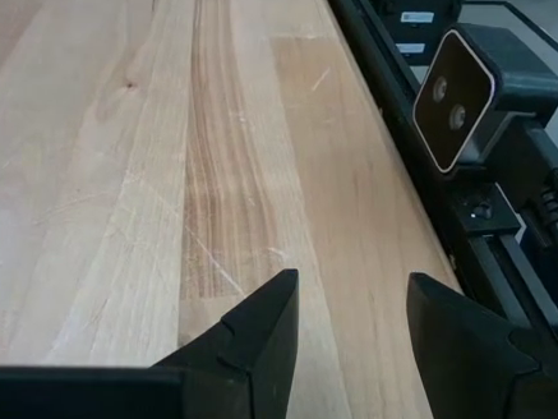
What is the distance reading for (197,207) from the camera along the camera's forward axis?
17.6cm

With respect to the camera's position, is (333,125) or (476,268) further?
(333,125)

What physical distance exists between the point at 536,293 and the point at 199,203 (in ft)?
0.449

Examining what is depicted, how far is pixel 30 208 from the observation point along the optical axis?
171 millimetres

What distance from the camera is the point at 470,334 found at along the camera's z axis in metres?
0.069

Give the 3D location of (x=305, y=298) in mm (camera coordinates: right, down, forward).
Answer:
(10, 32, 149)

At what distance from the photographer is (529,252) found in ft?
0.510

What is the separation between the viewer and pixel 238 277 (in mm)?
154

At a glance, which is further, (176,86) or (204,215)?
(176,86)

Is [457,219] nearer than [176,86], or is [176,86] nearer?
[457,219]

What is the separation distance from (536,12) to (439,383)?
8.092ft

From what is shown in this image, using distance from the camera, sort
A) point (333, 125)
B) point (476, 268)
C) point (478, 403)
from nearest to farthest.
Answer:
1. point (478, 403)
2. point (476, 268)
3. point (333, 125)

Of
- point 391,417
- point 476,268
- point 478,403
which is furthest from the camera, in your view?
point 476,268

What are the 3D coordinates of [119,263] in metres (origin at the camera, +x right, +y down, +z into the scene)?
(-0.058, 0.020, 0.156)

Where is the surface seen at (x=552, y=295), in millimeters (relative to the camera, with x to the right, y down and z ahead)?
(102, 32, 145)

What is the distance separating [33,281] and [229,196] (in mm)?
78

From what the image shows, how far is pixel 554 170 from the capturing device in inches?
5.13

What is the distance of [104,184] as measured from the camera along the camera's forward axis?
182 mm

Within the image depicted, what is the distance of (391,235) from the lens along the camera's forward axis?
17.2cm

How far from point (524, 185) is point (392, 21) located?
2.093ft

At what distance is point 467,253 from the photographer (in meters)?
0.159

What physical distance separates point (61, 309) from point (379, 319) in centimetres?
10.8

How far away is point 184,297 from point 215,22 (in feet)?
0.725
